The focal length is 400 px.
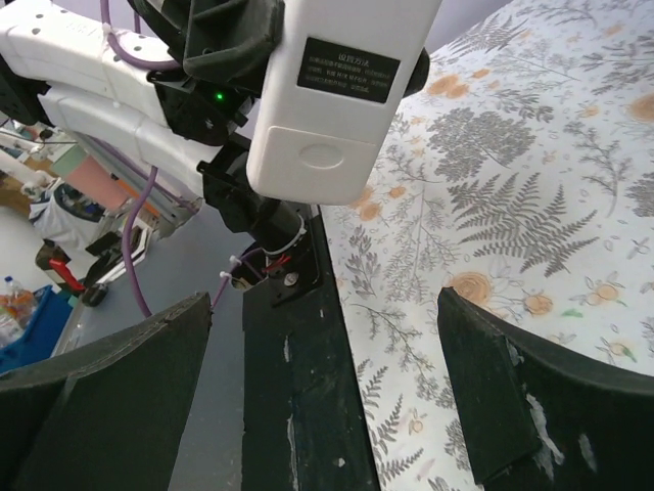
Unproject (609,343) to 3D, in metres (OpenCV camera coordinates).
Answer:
(0.181, 0.060, 0.255)

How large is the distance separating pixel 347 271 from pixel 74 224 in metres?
1.11

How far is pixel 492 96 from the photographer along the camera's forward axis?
1.614ft

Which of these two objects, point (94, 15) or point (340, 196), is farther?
point (94, 15)

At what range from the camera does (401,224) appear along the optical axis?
17.10 inches

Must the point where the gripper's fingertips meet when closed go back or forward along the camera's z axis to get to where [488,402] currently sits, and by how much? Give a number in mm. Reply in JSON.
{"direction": "back", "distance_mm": 46}

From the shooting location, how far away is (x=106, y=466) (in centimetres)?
8.1

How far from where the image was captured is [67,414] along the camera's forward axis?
68mm

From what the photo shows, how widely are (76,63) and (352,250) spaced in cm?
31.8

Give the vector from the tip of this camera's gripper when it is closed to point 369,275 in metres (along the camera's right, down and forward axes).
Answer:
(0.044, 0.007, 0.262)

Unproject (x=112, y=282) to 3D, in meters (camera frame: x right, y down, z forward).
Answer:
(-0.426, 0.065, 0.793)

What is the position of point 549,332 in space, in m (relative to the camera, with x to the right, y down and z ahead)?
(0.155, 0.058, 0.279)

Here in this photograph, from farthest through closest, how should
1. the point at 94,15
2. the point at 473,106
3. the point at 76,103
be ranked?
1. the point at 94,15
2. the point at 473,106
3. the point at 76,103

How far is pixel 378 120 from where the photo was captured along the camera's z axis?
16.3 centimetres

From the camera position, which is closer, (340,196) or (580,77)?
(340,196)

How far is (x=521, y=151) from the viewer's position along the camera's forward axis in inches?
15.94

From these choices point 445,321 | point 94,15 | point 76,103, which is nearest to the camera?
point 445,321

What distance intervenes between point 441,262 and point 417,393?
0.408 ft

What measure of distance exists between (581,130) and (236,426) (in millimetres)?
435

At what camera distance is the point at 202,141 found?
1.189 ft

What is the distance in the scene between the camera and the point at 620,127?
356 millimetres

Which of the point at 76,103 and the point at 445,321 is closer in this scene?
the point at 445,321

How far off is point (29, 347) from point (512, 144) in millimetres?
2197

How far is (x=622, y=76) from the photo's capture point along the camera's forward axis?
39.5 cm

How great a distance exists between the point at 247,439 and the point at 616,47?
549 millimetres

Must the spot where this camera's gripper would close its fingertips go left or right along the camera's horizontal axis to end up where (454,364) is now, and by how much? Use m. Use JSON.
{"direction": "right", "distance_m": 0.043}

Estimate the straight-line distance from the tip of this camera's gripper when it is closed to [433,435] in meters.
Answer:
0.18
